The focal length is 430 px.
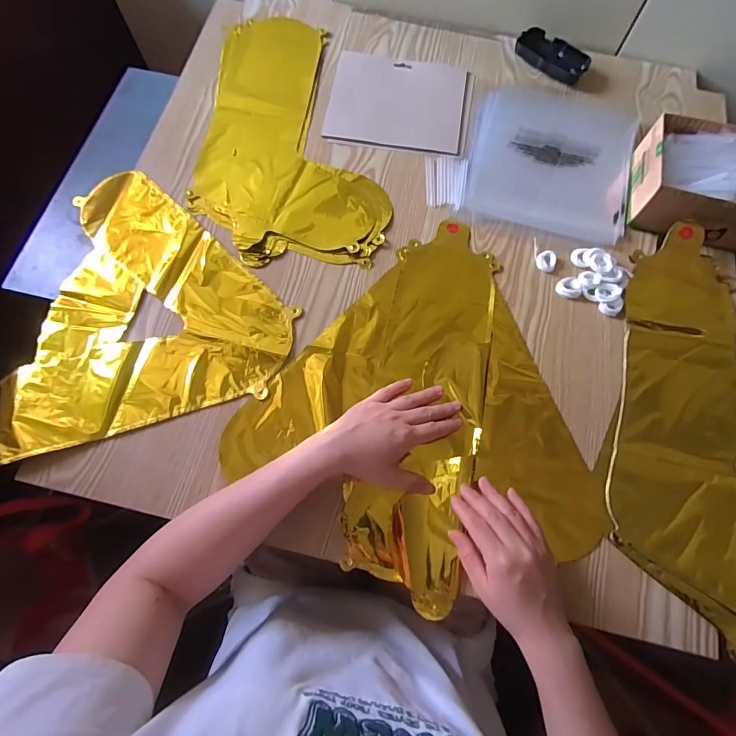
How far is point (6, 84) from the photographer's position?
914mm

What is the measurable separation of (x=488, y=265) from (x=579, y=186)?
18.6 centimetres

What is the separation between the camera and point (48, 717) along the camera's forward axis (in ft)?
0.764

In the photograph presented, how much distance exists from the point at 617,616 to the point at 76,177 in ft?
2.794

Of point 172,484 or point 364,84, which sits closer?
point 172,484

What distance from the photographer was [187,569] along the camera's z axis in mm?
368

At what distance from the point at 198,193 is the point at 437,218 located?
1.057 feet

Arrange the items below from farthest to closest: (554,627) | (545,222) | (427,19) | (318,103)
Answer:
(427,19) > (318,103) > (545,222) > (554,627)

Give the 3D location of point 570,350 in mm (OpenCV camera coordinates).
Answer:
(243, -21, 510)

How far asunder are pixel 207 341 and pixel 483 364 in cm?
32.5

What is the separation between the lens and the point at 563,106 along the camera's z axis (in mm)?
642

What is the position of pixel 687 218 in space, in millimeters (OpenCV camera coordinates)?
(397, -186, 529)

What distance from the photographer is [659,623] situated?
0.417 meters

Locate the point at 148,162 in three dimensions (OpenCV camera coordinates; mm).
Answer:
(-309, -289, 599)

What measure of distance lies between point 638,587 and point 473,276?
376mm

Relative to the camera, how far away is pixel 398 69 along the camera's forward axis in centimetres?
65.5

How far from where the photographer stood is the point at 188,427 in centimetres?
47.5

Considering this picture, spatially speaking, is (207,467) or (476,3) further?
(476,3)

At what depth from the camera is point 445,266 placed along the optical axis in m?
0.538

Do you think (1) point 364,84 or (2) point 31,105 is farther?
(2) point 31,105

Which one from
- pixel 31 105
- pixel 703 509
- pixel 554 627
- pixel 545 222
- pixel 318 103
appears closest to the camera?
pixel 554 627

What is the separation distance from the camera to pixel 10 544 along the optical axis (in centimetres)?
87.4

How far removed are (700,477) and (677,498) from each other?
37mm
